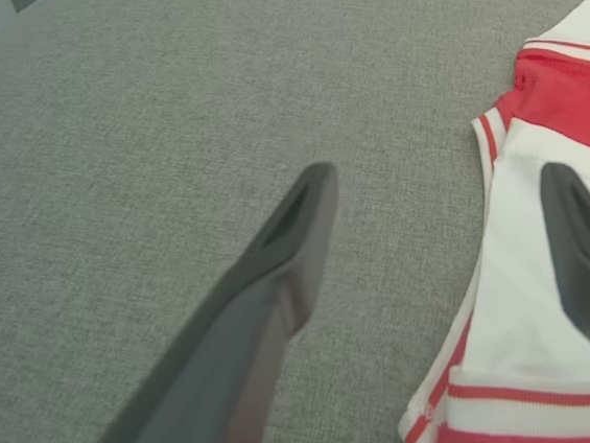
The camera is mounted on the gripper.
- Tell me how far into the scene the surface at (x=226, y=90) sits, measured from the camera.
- 27.3 cm
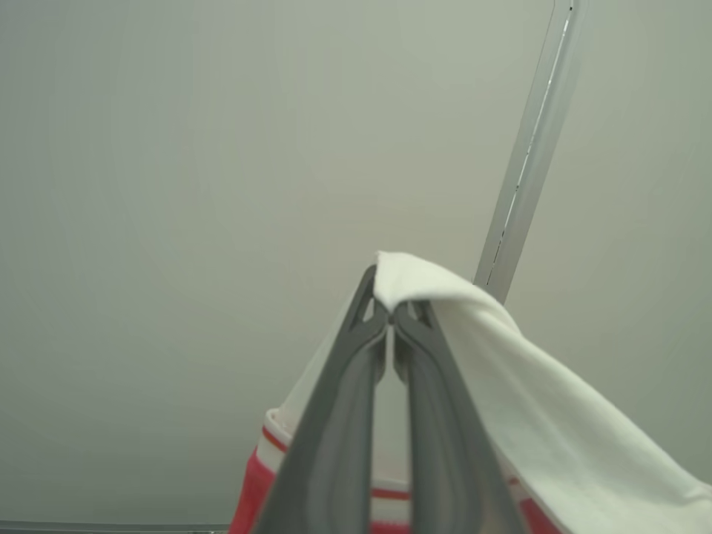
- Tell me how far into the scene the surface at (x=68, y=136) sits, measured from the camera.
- 47.6 cm
